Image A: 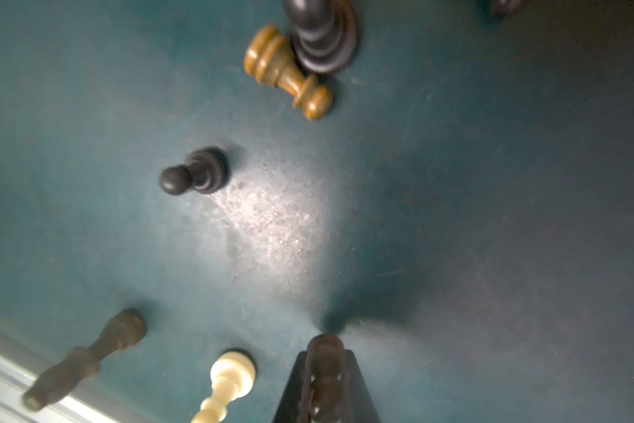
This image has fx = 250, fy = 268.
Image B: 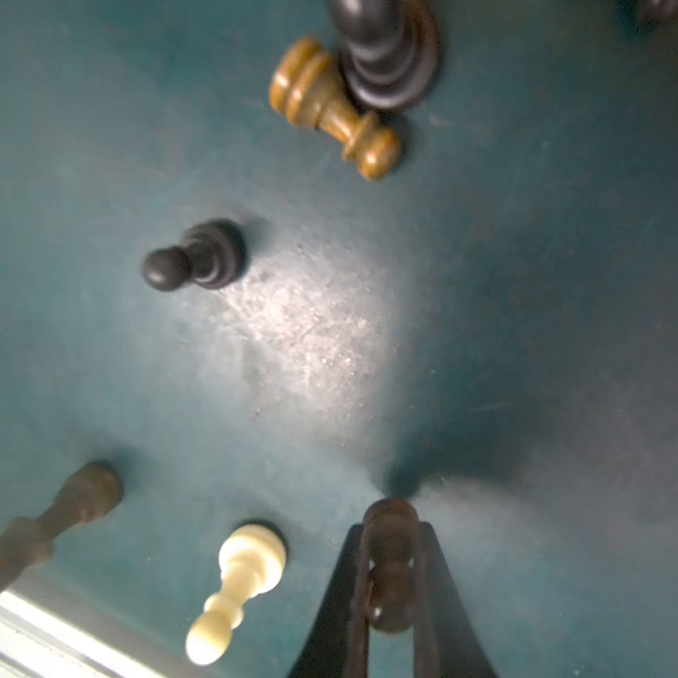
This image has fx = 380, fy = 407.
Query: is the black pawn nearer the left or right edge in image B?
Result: left
